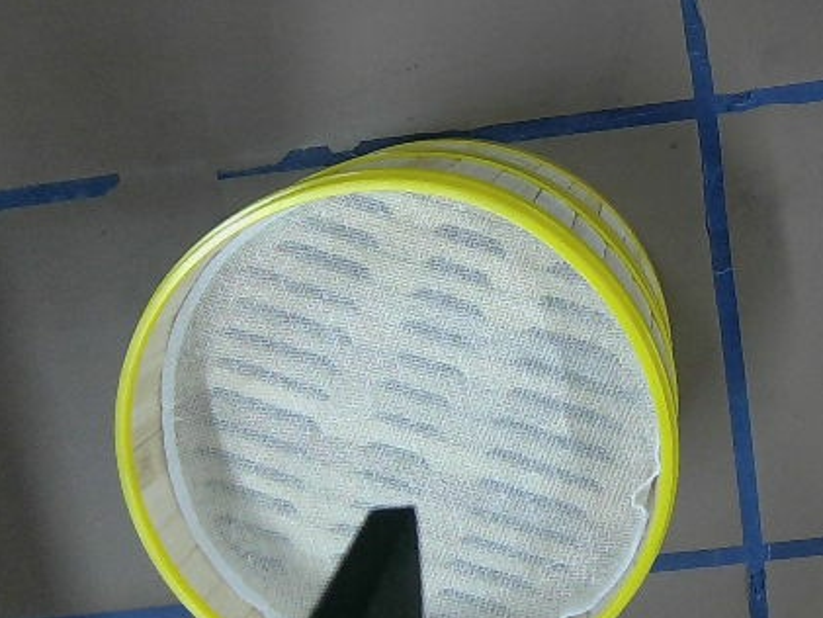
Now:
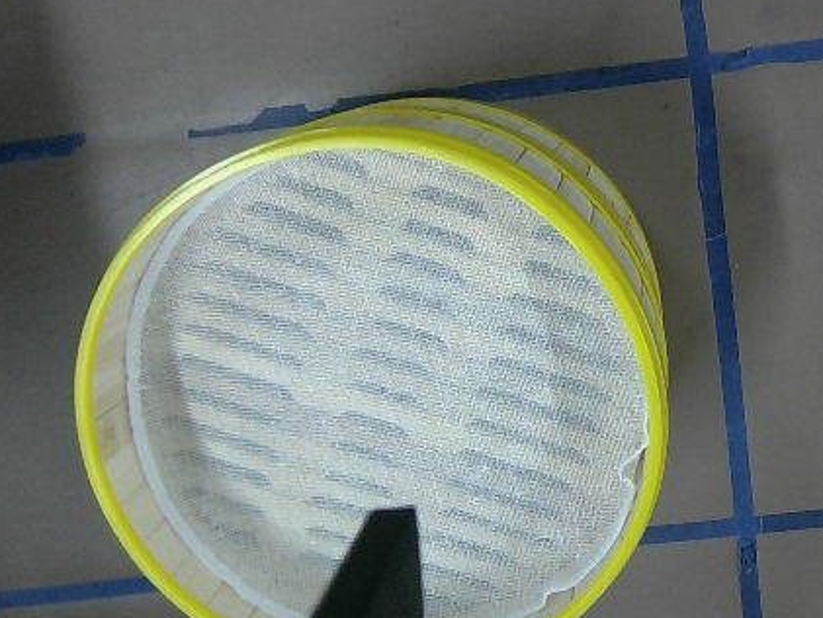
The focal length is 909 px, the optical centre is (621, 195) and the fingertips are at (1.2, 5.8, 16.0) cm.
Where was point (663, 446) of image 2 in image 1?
[674, 473]
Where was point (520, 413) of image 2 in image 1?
[537, 443]
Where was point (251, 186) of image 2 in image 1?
[281, 226]
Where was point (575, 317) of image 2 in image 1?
[589, 350]
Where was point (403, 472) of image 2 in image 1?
[425, 499]
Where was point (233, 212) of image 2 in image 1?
[264, 251]
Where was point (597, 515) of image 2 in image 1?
[611, 540]
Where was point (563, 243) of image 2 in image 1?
[577, 278]
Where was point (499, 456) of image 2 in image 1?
[517, 484]
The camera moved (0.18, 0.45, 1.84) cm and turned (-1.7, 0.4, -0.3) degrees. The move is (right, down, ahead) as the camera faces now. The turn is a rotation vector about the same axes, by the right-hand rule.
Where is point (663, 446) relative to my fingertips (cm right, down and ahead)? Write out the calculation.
Match in image 1: (674, 473)
Lens distortion: small
Corrected for the turn = (674, 473) rotated by (1.7, -0.4, 0.3) degrees = (666, 444)
Parallax in x = 666 − 663 = 3 px, too small to triangulate
Depth ≈ 33.3 cm
Right of the camera = (x − centre x) × depth ÷ focal length = (663 − 621) × 33.3 ÷ 909 = 1.5 cm
Down from the camera = (y − centre y) × depth ÷ focal length = (446 − 195) × 33.3 ÷ 909 = 9.2 cm
From the fingertips = (right, down, depth) − fingertips = (1.5, 9.2, 33.3) − (1.2, 5.8, 16.0) = (0.3, 3.4, 17.3) cm
If I closed now, would that point be between the fingertips? no
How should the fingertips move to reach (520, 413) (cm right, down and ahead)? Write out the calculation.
Match in image 1: (537, 443)
Lens distortion: small, but the parallax is too slight for a reliable depth
Depth ≈ 37.1 cm
Right of the camera = (x − centre x) × depth ÷ focal length = (520 − 621) × 37.1 ÷ 909 = -4.1 cm
Down from the camera = (y − centre y) × depth ÷ focal length = (413 − 195) × 37.1 ÷ 909 = 8.9 cm
From the fingertips = (right, down, depth) − fingertips = (-4.1, 8.9, 37.1) − (1.2, 5.8, 16.0) = (-5.3, 3.1, 21.1) cm
If I closed now, would that point be between the fingertips? no
